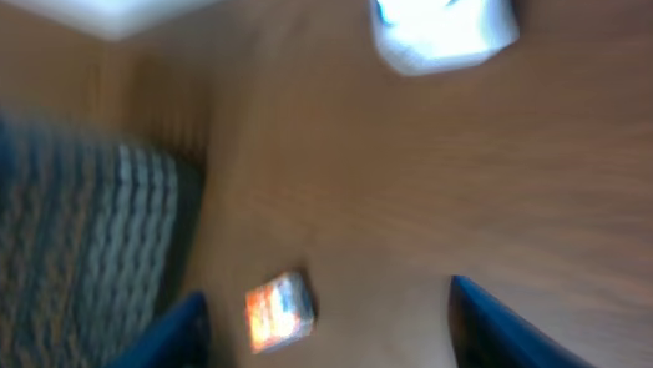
Estimate how far from the lens the surface at (x=634, y=271) is.
[A] 11in
[B] 5in
A

How far is the surface at (x=62, y=210) from the surface at (x=622, y=176)?
[A] 21in
[B] 13in
A

Let me know how far beyond the surface at (x=611, y=256) the surface at (x=62, y=210) sits along the viewing direction.
[A] 7in
[B] 4in
[C] 1in
[D] 2in
A

Say the depth of the surface at (x=622, y=176).
[A] 18in
[B] 11in
B

